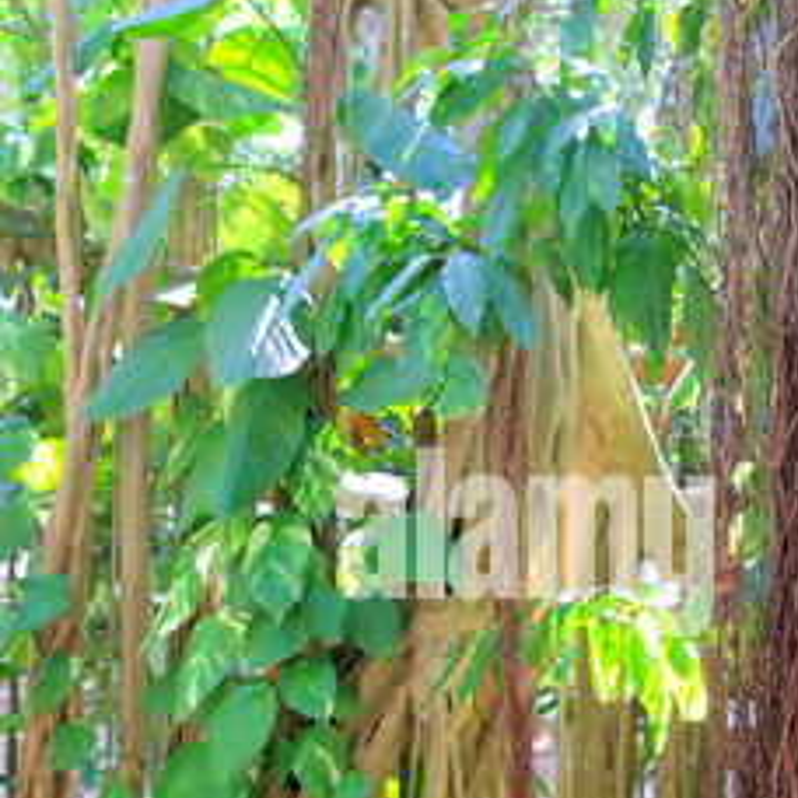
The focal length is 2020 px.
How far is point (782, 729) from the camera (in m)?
2.882
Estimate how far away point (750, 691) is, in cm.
291.3
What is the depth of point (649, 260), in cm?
344.7
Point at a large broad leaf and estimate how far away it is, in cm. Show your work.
Pixel: (260, 442)
Opposite edges: (222, 519), (288, 379)
Size in pixels = √((288 − 222)² + (519 − 379)²) = 155 px
Actual size ≈ 28.4 cm
Depth = focal length × actual size / size in pixels = 2020 × 28.4 / 155 = 370.1 cm
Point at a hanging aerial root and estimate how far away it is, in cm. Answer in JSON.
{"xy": [509, 624], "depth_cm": 370.1}
